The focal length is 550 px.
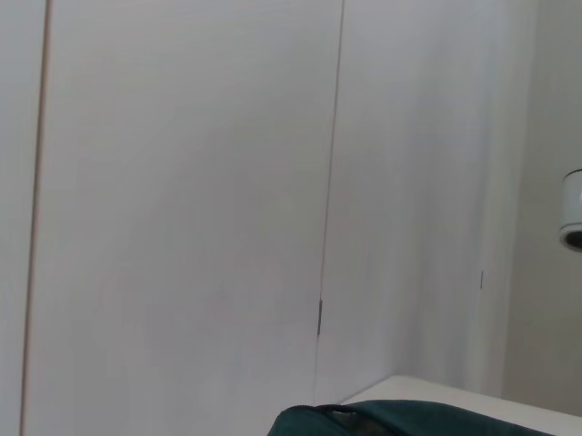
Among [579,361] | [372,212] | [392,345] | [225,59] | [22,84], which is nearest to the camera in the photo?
[22,84]

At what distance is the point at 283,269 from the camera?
0.609m

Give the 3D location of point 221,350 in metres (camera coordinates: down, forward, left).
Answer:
(0.125, 0.535, 0.061)

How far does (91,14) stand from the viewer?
0.387 m

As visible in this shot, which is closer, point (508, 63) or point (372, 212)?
point (372, 212)

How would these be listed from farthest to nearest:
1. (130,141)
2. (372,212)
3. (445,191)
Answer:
(445,191) > (372,212) > (130,141)

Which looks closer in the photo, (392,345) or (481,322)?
(392,345)

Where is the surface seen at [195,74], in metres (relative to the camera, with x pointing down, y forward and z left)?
(-0.125, 0.473, 0.076)

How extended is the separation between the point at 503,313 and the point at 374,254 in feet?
3.063

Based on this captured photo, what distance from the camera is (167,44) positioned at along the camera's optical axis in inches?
17.57

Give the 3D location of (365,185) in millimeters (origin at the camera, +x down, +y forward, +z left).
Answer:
(-48, 756, -110)

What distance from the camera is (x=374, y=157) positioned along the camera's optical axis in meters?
0.773

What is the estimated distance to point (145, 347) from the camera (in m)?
0.454

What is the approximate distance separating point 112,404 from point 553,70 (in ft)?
5.198

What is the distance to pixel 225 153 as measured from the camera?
0.513 meters

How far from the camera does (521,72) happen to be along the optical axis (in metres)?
1.483

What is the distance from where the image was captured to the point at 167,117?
451 mm

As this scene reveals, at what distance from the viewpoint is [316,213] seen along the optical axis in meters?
0.657

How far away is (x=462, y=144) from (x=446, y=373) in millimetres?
473

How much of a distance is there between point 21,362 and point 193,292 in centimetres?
15.9

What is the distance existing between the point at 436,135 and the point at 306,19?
44.7cm

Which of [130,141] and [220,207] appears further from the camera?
[220,207]

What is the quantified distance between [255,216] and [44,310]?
0.235 m
